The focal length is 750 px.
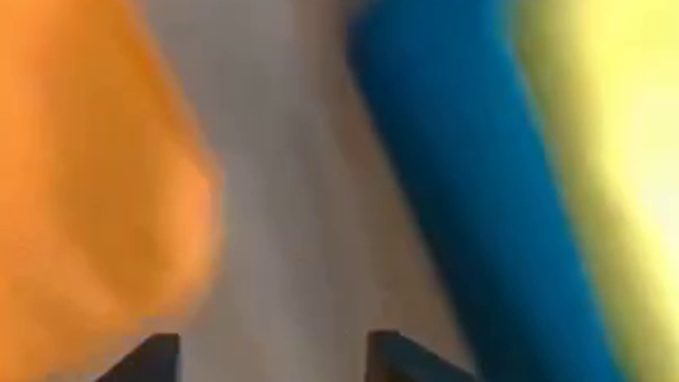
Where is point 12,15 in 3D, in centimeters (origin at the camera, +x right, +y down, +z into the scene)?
(-7.9, -4.3, 17.4)

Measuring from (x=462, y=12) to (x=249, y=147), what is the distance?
0.08m

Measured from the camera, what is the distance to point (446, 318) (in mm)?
276

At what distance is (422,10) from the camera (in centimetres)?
23.8

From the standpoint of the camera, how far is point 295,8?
22.3 cm

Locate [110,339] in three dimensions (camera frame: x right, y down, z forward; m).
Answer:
(-0.062, 0.040, 0.197)

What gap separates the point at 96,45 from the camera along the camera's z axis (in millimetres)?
187

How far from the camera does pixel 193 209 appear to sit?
20.9cm

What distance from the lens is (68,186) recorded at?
186 mm

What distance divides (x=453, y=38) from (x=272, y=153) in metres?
0.07

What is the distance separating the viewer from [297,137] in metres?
0.23

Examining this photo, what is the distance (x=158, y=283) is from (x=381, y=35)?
101mm

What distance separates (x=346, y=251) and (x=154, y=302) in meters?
0.07

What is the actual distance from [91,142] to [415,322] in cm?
13.3

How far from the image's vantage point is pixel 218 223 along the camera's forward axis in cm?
21.5

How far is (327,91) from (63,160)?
85mm

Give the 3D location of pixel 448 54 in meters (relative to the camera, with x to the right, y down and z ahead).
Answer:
(0.031, -0.041, 0.237)

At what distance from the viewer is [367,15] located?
239 mm
